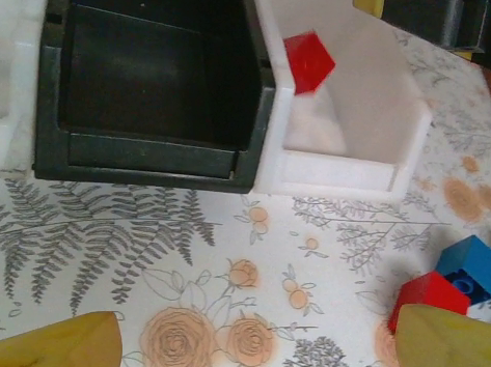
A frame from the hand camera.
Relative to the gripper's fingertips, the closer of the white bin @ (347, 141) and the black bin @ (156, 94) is the black bin.
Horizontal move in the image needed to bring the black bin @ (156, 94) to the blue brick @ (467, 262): right.
